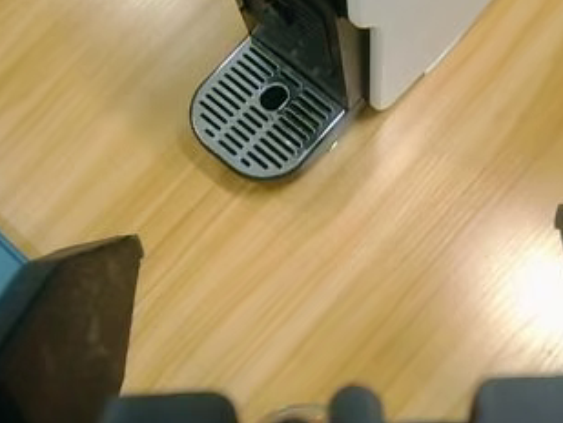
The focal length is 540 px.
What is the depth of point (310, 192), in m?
0.355
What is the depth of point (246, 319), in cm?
34.0
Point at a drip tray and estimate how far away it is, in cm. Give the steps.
Pixel: (261, 117)
Edges: (212, 77), (312, 156)
Apparent size = sqrt((312 - 212)^2 + (156 - 77)^2) = 127 px
Actual size: about 8.3 cm
Depth = focal length * actual size / apparent size = 540 * 8.3 / 127 = 35.3 cm
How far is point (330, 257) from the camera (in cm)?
34.6
